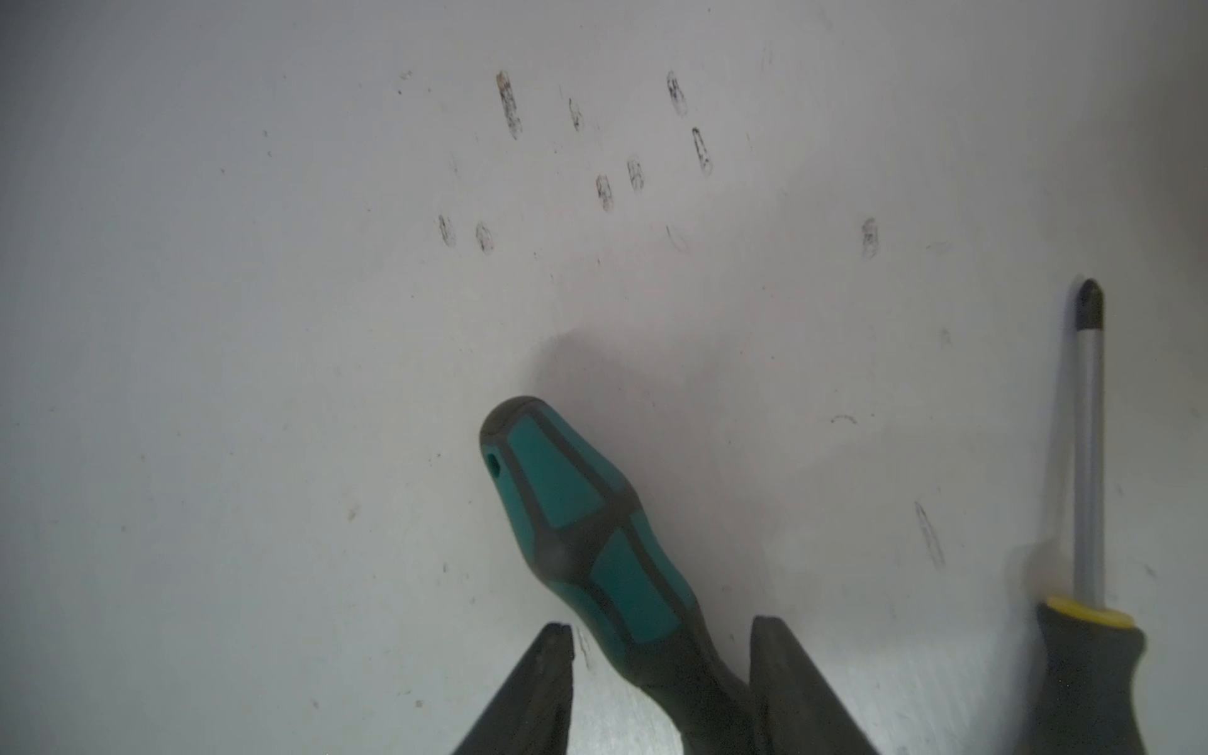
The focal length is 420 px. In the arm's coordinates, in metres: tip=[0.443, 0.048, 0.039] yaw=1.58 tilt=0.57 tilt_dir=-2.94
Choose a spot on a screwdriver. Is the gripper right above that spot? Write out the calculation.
Screwdriver: pixel (581, 525)
Spot straight below the gripper: (653, 636)
Error right in the image ~ -0.016 m
Error up in the image ~ 0.023 m
Image right, in the arm's axes = (cos(yaw), sin(yaw)) = (cos(1.58), sin(1.58)) = (-0.009, 1.000)
Image up, in the arm's axes = (-sin(yaw), cos(yaw)) = (-1.000, -0.009)
Move = error right * image right + error up * image up = -0.016 * (-0.009, 1.000) + 0.023 * (-1.000, -0.009) = (-0.023, -0.016) m
Goal = tip + move = (0.443, 0.048) + (-0.023, -0.016) = (0.420, 0.032) m
Distance to move = sqrt((-0.023)**2 + (-0.016)**2) = 0.028 m
Lined up (within 0.02 m)? 0.028 >= 0.02, so no
